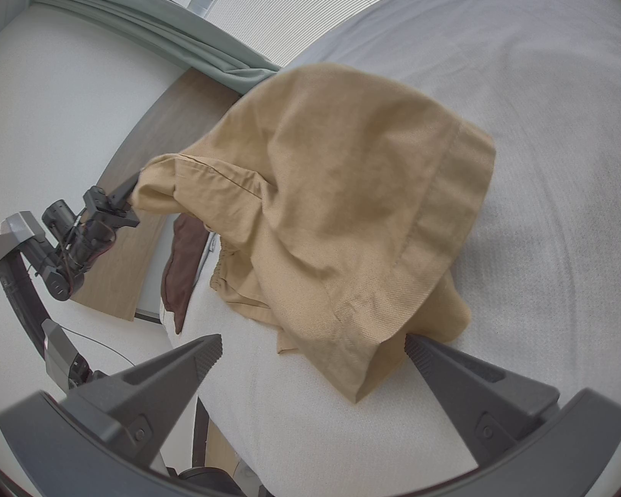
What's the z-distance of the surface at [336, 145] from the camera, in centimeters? 9.4cm
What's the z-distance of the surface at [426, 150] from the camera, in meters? 0.063m
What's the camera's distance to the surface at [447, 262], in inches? 2.4in
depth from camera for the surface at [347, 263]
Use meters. 0.102m
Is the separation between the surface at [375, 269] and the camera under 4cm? no
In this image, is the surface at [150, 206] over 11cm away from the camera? yes
